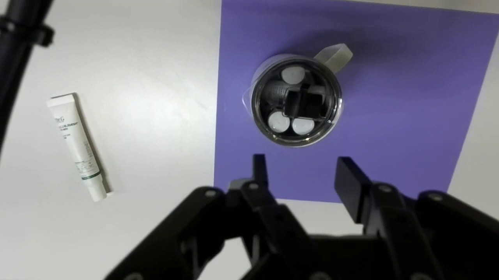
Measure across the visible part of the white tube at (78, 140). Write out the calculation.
True span ≈ 14.2 cm
Edge pixels: (58, 97), (105, 197)
Span in the image = √((105 - 58)² + (197 - 97)²) = 110 px
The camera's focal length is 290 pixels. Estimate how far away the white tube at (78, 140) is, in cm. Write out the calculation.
Distance = focal length · true span / span in the image = 290 · 14.2 / 110 = 37.4 cm
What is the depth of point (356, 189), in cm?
14.2
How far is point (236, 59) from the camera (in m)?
0.34
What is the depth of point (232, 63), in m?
0.35
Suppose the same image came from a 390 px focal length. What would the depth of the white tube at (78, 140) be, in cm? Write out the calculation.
Distance = focal length · true span / span in the image = 390 · 14.2 / 110 = 50.3 cm
